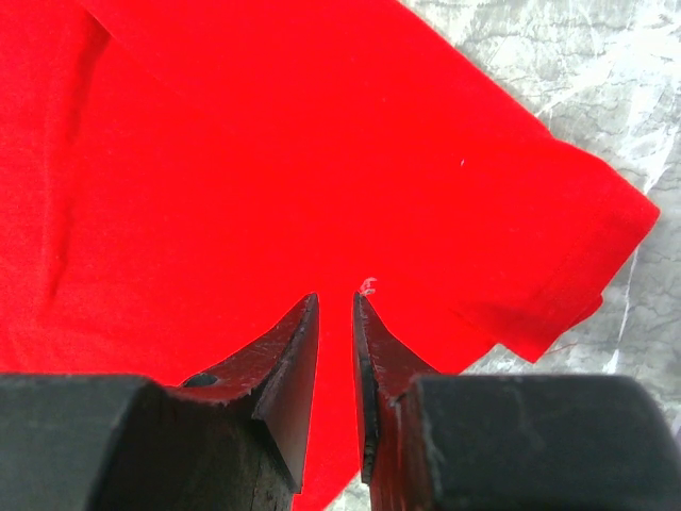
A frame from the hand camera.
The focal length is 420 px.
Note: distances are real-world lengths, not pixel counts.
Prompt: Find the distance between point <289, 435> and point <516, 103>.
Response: approximately 175 millimetres

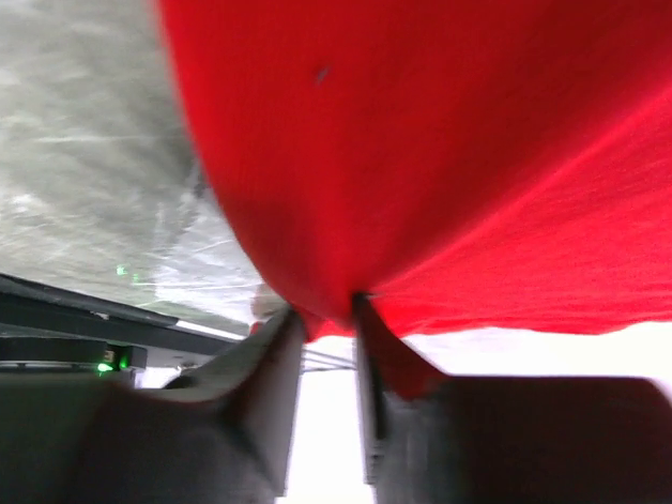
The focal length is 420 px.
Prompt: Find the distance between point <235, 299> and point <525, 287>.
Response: approximately 99 millimetres

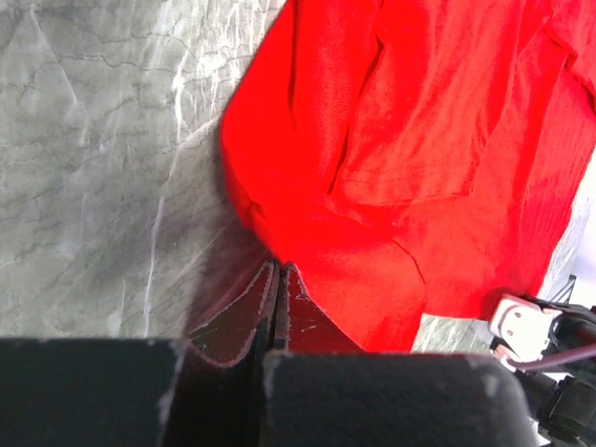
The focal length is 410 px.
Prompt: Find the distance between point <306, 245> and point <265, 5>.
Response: approximately 106 millimetres

